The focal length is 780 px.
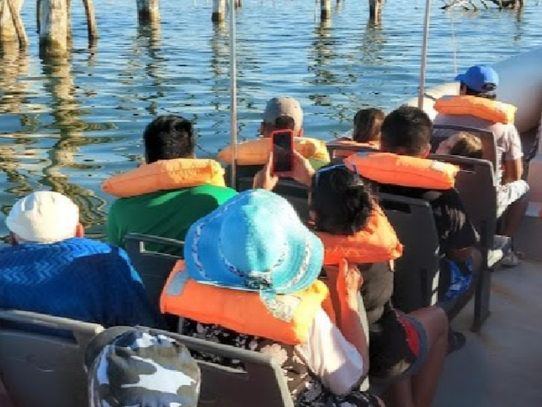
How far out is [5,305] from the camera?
2138 millimetres

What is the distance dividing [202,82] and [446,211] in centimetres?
1187

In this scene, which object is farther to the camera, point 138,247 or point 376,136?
point 376,136

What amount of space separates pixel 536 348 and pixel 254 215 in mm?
2176

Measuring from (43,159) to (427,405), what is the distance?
22.7ft

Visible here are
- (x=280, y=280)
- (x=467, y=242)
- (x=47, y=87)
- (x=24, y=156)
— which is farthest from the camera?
(x=47, y=87)

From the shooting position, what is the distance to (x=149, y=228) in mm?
2880

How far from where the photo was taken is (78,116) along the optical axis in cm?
1129

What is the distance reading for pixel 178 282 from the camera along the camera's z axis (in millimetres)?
1943

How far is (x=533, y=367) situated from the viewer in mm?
3313

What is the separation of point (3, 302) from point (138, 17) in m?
25.5

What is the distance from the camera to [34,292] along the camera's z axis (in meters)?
2.13

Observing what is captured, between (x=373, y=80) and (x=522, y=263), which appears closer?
(x=522, y=263)

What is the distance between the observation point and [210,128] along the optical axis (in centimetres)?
1067

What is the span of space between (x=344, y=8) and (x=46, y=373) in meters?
40.3

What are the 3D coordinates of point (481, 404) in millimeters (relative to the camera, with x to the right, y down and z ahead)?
(817, 777, 3026)

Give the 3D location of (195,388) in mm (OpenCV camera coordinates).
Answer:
(-135, 331, 1407)

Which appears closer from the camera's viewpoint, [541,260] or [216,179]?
[216,179]

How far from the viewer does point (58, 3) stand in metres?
17.2

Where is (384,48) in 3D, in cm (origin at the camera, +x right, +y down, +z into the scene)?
(308, -419, 2117)

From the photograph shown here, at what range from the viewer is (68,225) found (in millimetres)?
2313

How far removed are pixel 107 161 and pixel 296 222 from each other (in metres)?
7.18

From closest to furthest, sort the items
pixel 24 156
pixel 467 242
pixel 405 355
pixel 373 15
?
1. pixel 405 355
2. pixel 467 242
3. pixel 24 156
4. pixel 373 15
